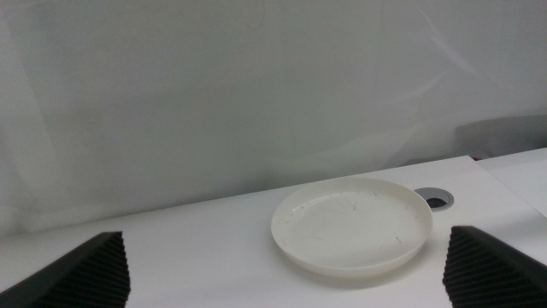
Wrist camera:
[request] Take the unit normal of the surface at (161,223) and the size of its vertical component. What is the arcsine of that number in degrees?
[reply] approx. 90 degrees
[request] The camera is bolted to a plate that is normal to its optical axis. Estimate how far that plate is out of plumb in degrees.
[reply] approx. 21 degrees
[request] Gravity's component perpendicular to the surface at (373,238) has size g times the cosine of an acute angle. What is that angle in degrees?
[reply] approx. 2 degrees
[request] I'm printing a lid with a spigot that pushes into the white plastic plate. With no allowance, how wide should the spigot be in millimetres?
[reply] approx. 179 millimeters
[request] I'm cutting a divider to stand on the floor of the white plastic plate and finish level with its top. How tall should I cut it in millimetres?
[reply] approx. 16 millimeters
